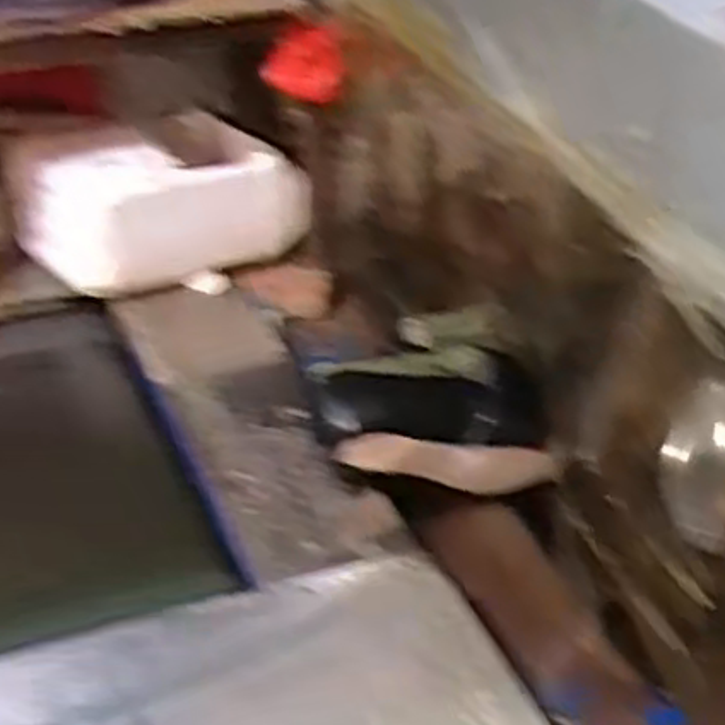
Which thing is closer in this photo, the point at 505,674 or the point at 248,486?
the point at 505,674

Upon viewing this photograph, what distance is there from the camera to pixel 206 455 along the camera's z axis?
951mm

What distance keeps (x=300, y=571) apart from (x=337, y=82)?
491 mm

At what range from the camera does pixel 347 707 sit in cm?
73.3

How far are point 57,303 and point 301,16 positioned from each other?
368 mm

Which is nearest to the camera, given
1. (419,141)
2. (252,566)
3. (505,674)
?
(505,674)

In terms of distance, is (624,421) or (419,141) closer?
(624,421)

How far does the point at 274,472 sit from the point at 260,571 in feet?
0.41

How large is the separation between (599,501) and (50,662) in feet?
1.68

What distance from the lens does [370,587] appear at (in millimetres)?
813

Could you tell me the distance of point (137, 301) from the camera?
3.801 feet

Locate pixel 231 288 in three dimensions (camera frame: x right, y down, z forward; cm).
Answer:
(-13.6, -7.5, 120.1)

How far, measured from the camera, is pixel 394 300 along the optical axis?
128.0cm

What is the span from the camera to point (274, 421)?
1005mm

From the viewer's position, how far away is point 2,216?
1210 millimetres

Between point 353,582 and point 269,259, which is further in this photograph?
point 269,259

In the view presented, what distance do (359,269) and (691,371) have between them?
44.4cm

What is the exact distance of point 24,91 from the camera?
47.98 inches

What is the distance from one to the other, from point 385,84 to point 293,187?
202 millimetres

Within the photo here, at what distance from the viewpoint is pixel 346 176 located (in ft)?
4.68

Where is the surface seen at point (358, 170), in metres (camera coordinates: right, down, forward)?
(-0.003, -0.232, 1.402)

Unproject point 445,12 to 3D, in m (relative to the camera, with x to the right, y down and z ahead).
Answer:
(0.067, -0.271, 0.907)

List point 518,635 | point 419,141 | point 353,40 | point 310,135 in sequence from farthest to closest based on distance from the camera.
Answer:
point 310,135 > point 419,141 > point 353,40 > point 518,635
